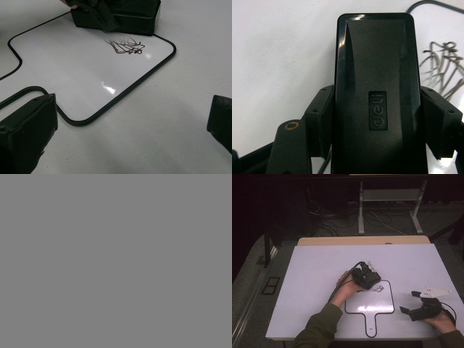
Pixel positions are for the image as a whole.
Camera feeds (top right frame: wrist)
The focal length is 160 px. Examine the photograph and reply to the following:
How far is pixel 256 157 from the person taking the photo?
60 mm

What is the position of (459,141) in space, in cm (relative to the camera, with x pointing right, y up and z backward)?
(4.5, -2.2, -5.9)

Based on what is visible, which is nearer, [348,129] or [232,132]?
[348,129]

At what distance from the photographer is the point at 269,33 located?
15.8 cm

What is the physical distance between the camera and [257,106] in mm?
142

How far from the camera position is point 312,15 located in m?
0.153

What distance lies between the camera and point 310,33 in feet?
0.487

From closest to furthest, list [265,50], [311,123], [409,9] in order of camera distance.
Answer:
1. [311,123]
2. [409,9]
3. [265,50]

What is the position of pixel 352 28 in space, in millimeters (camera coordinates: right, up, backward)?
(2, 33, -88)

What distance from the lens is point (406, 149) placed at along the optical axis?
0.069m

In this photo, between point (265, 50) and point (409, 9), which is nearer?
point (409, 9)

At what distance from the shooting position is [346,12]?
146mm

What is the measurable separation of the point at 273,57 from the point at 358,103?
0.362 ft

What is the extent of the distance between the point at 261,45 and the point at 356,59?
0.116 meters

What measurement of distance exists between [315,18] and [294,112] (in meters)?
0.089

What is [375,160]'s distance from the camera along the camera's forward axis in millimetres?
69

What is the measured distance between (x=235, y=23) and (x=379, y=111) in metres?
0.177
